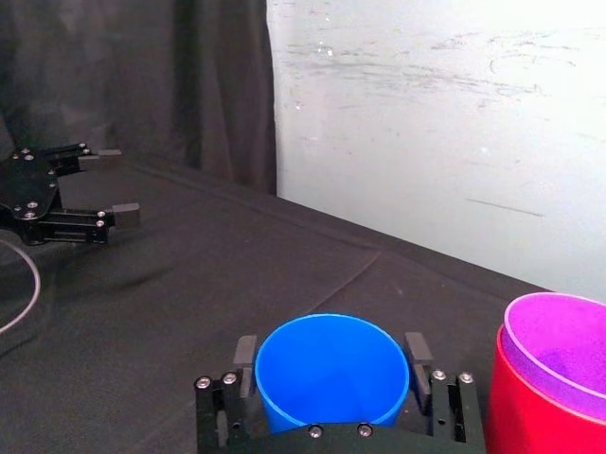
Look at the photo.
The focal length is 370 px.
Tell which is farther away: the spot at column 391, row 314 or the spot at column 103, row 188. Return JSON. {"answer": "spot at column 103, row 188"}
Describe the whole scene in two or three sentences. A black gripper at the bottom of the view has its jaws on either side of a blue cup, above a surface covered in dark cloth. To the right, a purple cup is nested inside a red one. Another black gripper is at the left, with a dark curtain and a scuffed white panel behind.
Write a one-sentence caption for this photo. A robot gripper holds a blue cup near a stack of purple and red cups.
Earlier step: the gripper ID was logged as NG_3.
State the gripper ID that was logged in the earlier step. NG_3
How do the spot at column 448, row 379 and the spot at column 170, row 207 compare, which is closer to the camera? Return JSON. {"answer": "spot at column 448, row 379"}
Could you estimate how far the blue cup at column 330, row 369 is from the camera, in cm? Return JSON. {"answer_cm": 19.1}
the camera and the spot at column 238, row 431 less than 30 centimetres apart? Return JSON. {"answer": true}
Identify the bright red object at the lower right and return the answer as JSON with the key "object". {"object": "cup"}
